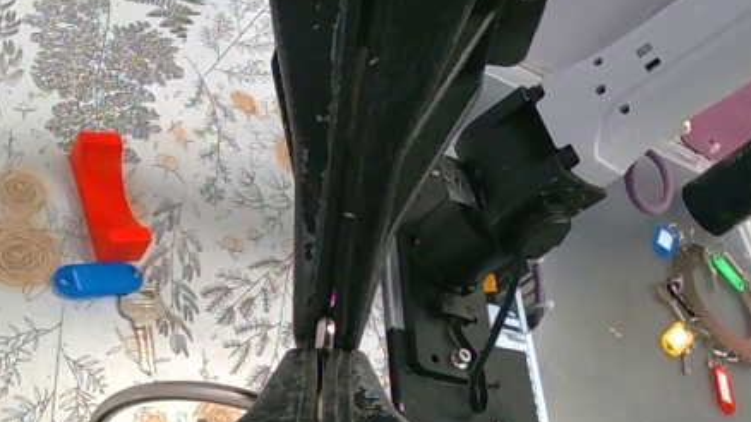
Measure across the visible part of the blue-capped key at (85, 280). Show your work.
True span ≈ 4.6 cm
Edges: (54, 280), (141, 280)
Span in pixels = 141 − 54 = 87 px
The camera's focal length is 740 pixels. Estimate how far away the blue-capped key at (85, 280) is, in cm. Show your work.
Depth = focal length × true span ÷ span in pixels = 740 × 4.6 ÷ 87 = 39.1 cm
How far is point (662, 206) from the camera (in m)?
0.77
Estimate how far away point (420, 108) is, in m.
0.13
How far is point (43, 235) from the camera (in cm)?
40.8
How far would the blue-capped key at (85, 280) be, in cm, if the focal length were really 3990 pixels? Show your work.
Depth = focal length × true span ÷ span in pixels = 3990 × 4.6 ÷ 87 = 211.0 cm
